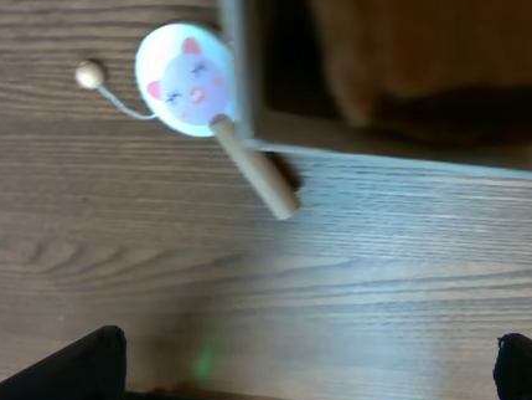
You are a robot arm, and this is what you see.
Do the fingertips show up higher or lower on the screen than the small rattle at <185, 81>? The fingertips are lower in the photo.
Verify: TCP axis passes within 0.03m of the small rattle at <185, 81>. No
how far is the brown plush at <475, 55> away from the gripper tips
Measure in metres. The brown plush at <475, 55> lies roughly 0.071m from the fingertips.
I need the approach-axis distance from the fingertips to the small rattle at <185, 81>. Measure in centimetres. The axial distance from the jaws to the small rattle at <185, 81> is 10.9cm.
